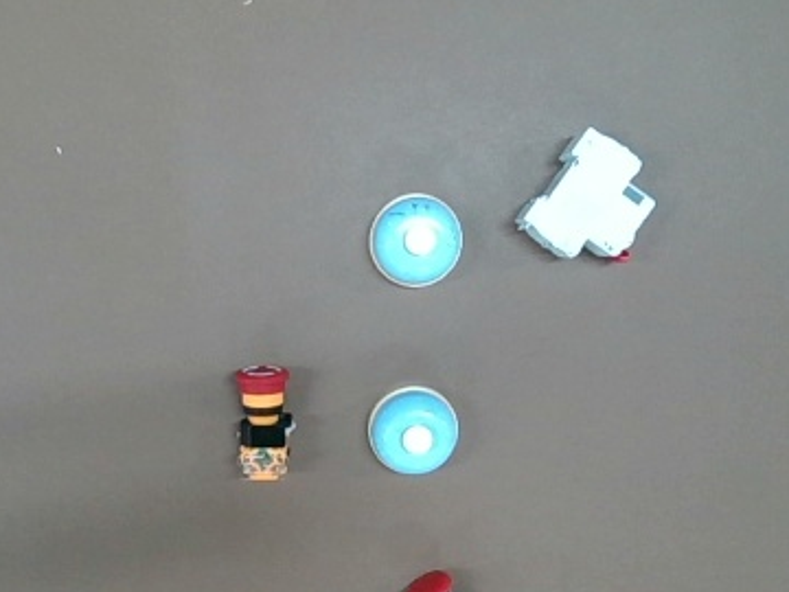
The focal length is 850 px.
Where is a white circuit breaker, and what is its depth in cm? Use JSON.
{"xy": [592, 209], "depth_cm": 55.6}
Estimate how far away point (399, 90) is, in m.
0.58
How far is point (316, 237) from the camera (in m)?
0.60
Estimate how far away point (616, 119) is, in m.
0.58
